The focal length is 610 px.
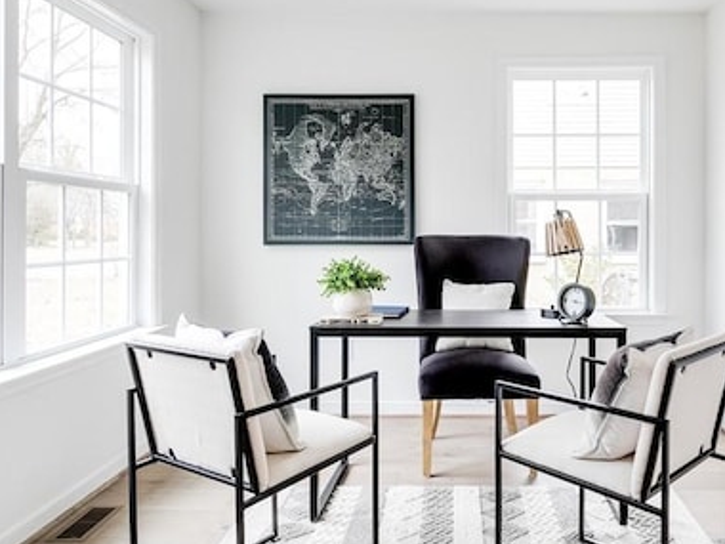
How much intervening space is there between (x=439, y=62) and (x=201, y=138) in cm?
156

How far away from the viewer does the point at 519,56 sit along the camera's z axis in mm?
3614

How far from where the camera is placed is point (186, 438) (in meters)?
1.86

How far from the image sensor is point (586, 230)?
369cm

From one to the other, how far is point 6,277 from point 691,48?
12.2 ft

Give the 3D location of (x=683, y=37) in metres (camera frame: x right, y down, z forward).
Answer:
(1.99, -1.45, 3.45)

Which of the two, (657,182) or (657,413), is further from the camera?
(657,182)

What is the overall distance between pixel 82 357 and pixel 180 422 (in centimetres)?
110

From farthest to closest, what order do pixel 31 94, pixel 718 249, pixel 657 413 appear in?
pixel 718 249, pixel 31 94, pixel 657 413

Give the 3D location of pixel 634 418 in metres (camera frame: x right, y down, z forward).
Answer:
(0.69, 0.37, 1.49)

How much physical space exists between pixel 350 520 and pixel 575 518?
0.88 meters

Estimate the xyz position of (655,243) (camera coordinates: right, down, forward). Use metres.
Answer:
(1.82, -0.17, 3.58)

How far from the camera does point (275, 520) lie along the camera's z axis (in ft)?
7.83

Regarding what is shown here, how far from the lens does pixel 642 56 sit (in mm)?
3491

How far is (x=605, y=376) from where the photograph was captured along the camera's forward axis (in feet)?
5.32

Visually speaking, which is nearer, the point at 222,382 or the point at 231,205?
the point at 222,382

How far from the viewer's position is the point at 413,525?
2.43 meters

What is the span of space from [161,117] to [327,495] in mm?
2141

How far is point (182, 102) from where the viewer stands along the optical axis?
3683 millimetres

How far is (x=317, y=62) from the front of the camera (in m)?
3.81

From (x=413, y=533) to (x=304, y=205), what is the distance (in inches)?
83.3

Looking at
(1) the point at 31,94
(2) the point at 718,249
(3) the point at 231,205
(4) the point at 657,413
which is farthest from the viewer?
(3) the point at 231,205

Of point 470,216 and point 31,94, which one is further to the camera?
point 470,216
